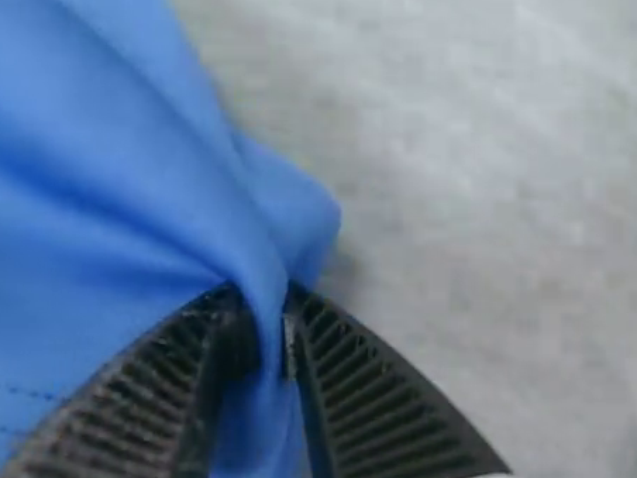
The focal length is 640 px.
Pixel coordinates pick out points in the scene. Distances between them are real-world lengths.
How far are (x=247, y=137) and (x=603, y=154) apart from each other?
0.093m

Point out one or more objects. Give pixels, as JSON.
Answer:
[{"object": "blue shirt", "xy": [33, 167]}]

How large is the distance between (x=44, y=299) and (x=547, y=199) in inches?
4.87

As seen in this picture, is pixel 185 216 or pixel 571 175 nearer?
pixel 185 216

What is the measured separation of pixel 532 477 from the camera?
0.171m

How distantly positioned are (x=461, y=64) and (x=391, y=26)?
2.0 centimetres

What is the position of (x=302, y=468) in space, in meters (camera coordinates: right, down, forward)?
(-0.004, 0.056, 0.159)

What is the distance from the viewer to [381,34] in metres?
0.161

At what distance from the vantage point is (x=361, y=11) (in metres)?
0.160

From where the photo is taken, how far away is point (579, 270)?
16.9 centimetres

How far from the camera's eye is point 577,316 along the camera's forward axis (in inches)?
6.67

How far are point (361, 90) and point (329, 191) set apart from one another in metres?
0.027

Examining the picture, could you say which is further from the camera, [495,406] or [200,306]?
[495,406]

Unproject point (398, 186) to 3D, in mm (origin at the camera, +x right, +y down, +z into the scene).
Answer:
(20, -13, 164)

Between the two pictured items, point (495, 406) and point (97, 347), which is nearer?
point (97, 347)

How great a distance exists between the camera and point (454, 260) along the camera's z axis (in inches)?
6.56

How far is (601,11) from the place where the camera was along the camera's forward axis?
6.47 inches

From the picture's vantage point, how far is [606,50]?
16.5 centimetres
